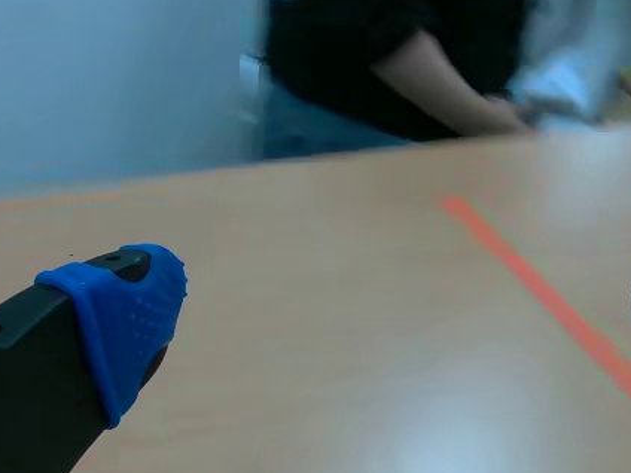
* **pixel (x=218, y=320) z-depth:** 14.6 inches.
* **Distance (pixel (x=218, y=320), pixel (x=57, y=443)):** 11.3 inches.
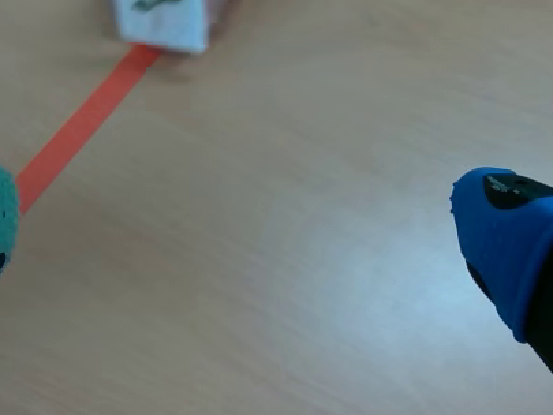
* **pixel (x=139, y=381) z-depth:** 10.8 inches.
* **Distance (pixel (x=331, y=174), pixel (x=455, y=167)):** 3.1 inches.
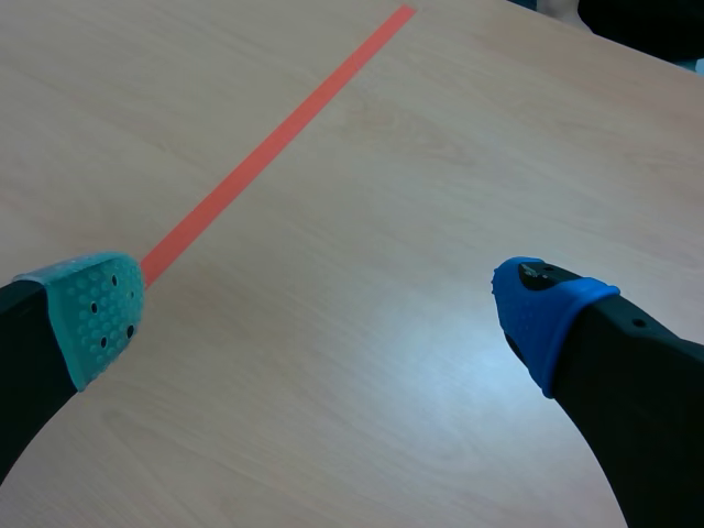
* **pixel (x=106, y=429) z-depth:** 10.3 inches.
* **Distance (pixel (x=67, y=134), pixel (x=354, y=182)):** 10.2 inches.
